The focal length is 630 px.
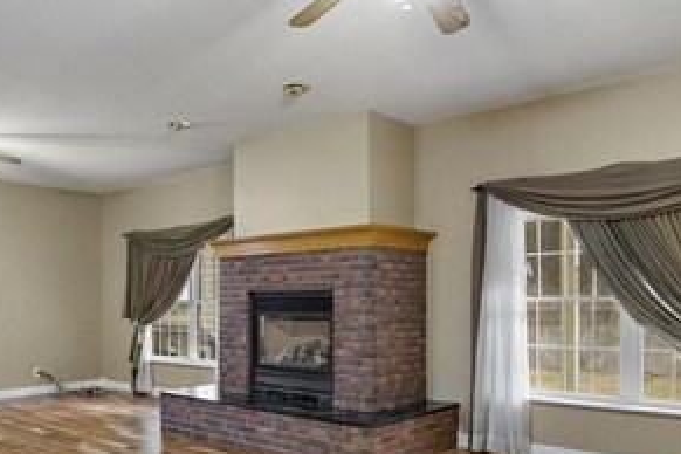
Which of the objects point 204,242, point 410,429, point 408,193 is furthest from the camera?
point 204,242

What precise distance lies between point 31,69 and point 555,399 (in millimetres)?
4518

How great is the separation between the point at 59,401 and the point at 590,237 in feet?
20.5

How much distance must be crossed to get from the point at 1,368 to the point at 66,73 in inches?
195

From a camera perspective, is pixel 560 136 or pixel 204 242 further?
pixel 204 242

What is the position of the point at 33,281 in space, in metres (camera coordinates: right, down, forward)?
(-4.13, 0.75, 8.04)

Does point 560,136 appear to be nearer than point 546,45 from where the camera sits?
No

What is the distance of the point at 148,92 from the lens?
4.77m

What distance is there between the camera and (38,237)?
8.15 metres

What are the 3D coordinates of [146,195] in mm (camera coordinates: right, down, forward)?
(-2611, -388, 8275)

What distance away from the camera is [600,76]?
477 cm

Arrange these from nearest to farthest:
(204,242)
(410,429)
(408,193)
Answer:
1. (410,429)
2. (408,193)
3. (204,242)

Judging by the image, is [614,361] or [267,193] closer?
[614,361]

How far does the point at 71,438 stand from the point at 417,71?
4.24 metres

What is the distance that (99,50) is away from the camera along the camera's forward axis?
3984 mm

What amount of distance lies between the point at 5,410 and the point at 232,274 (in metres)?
3.26

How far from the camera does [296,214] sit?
5638mm

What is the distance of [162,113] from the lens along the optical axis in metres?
5.29

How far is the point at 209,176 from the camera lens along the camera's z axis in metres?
7.53

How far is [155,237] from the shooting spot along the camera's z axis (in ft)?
25.8

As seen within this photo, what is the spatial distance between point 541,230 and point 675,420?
1.69 metres

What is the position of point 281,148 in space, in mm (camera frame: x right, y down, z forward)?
(-558, -679, 5838)

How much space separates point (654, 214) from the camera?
4.57 m
